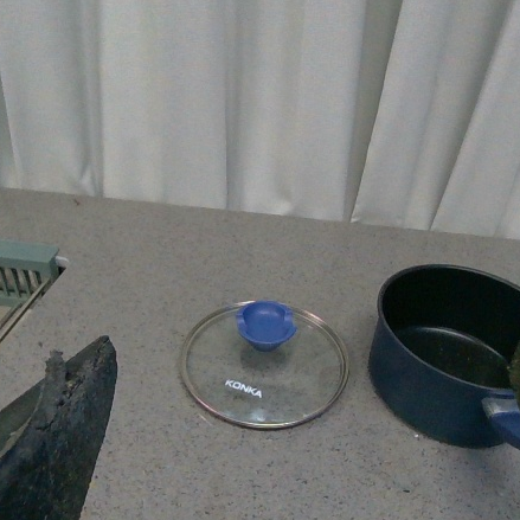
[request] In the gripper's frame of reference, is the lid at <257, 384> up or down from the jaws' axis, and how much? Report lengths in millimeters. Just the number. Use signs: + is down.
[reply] +256
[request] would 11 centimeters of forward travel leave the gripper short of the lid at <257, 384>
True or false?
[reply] true
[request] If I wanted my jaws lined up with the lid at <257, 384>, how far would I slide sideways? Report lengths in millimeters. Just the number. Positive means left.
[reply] +18
